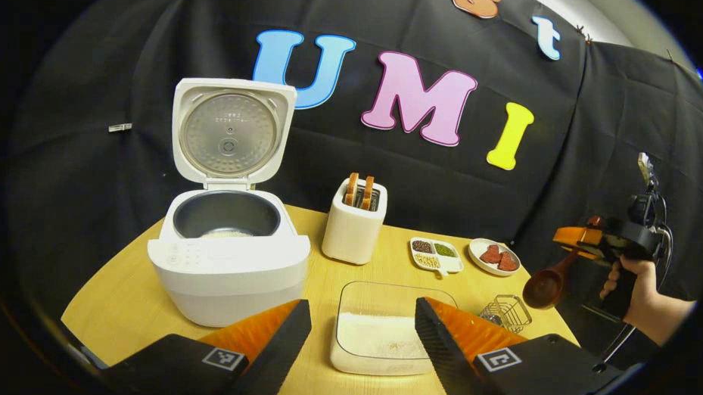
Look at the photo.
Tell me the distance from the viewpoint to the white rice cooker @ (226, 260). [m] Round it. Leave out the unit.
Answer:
0.25
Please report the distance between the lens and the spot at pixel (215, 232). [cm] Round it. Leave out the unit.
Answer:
46
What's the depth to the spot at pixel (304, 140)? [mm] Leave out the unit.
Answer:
756
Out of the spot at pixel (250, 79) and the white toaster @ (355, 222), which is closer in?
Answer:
white toaster @ (355, 222)
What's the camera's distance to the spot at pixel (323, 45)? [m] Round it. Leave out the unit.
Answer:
0.62
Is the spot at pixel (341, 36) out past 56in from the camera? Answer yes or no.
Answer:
no
